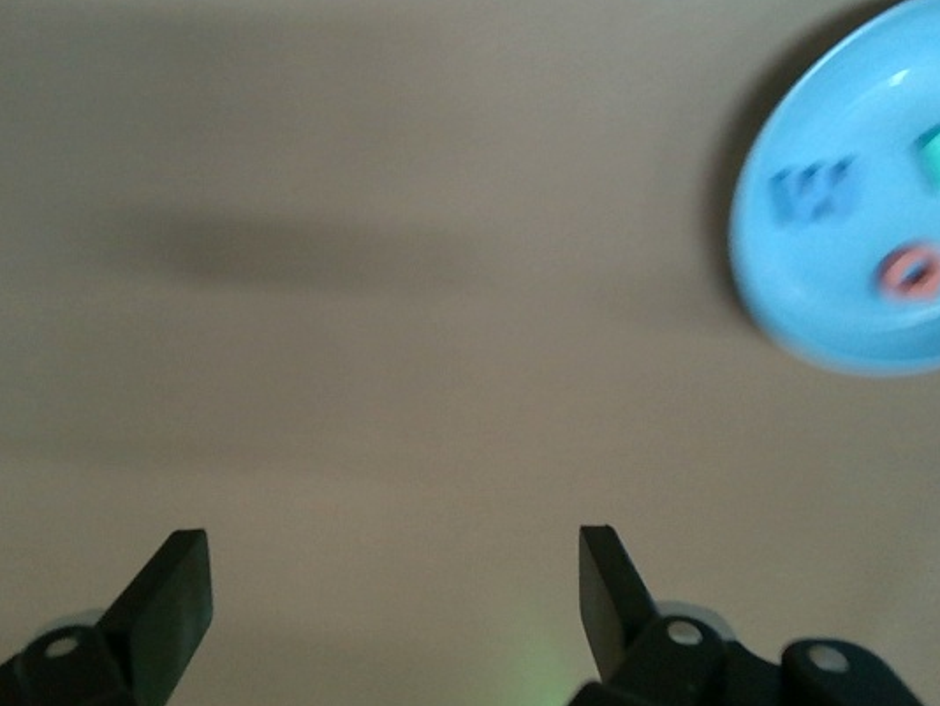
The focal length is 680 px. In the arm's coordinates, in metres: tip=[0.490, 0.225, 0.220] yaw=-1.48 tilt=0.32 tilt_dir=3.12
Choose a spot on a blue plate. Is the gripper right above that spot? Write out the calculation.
Blue plate: at (865, 219)
Going straight down, the gripper lands at: (430, 229)
Gap right in the image ≈ 0.232 m
Gap up in the image ≈ 0.006 m
Image right, in the arm's axes = (cos(yaw), sin(yaw)) = (cos(-1.48), sin(-1.48)) = (0.091, -0.996)
Image up, in the arm's axes = (-sin(yaw), cos(yaw)) = (0.996, 0.091)
Move = gap right · image right + gap up · image up = 0.232 · (0.091, -0.996) + 0.006 · (0.996, 0.091) = (0.027, -0.231) m
Target = tip + move = (0.490, 0.225) + (0.027, -0.231) = (0.517, -0.006) m
Distance to move = √(0.027² + (-0.231)²) = 0.233 m
Lined up (within 0.02 m)? 0.233 ≥ 0.02, so no
